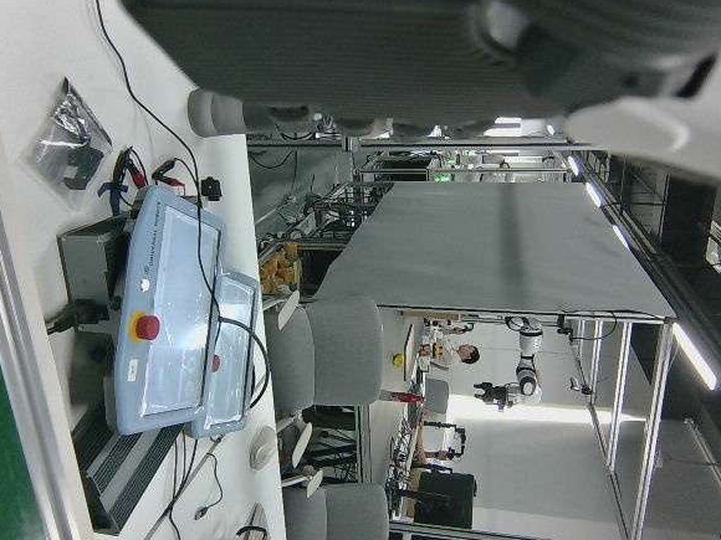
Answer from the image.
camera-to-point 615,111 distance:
4 inches
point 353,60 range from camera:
3 inches
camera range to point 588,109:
4 inches
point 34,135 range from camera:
25 inches
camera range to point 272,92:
4 inches
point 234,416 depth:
38 inches
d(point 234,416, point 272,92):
36 inches
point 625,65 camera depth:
3 inches
